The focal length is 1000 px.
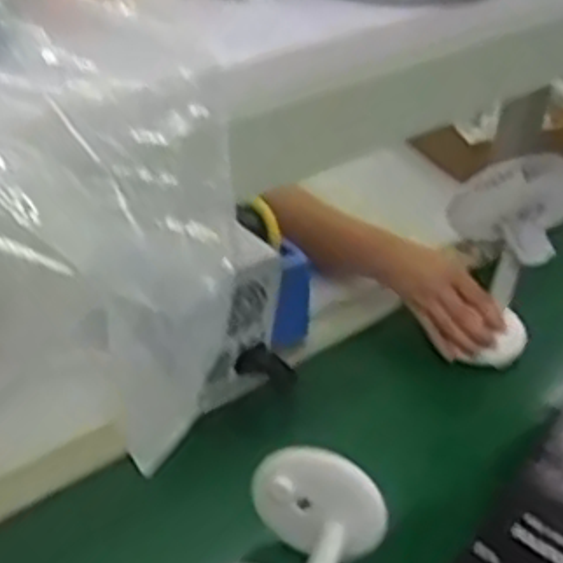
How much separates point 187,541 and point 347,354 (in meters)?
0.271

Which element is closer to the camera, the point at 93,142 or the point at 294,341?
the point at 93,142

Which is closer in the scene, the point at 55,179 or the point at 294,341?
the point at 55,179

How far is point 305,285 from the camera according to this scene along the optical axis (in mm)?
1051

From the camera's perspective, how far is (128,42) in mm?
358

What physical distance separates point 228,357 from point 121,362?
2.277 ft

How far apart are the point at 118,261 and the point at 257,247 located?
634 mm

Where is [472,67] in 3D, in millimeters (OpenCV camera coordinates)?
(106, -119, 555)

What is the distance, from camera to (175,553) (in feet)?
3.294

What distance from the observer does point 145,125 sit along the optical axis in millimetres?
328

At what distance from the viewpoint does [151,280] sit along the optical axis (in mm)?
316

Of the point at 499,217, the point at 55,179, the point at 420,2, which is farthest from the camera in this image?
the point at 499,217

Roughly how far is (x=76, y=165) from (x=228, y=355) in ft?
2.232

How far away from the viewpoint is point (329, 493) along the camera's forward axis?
0.810 m

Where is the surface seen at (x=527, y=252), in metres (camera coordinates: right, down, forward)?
(0.251, -0.030, 1.021)

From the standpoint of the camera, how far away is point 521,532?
86.5cm

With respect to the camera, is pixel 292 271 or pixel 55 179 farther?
pixel 292 271

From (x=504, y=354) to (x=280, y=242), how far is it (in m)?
0.273

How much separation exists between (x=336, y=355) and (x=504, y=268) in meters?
0.208

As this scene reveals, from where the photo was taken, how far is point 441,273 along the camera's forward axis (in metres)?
1.066

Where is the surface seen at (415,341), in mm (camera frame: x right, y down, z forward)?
(151, 68, 1128)

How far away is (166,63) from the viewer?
13.81 inches

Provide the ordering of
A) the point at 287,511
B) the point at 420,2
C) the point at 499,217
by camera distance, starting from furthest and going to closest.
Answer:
the point at 499,217 → the point at 287,511 → the point at 420,2
